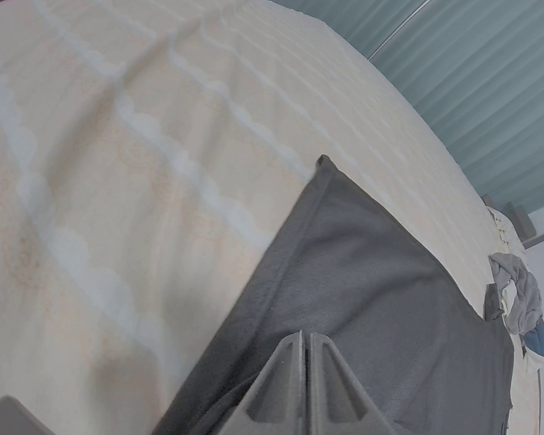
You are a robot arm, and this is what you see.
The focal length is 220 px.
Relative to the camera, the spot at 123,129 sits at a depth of 116mm.
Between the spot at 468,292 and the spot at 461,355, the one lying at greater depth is the spot at 468,292.
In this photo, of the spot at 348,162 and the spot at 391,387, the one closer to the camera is the spot at 391,387.
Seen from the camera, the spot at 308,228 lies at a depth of 140mm.
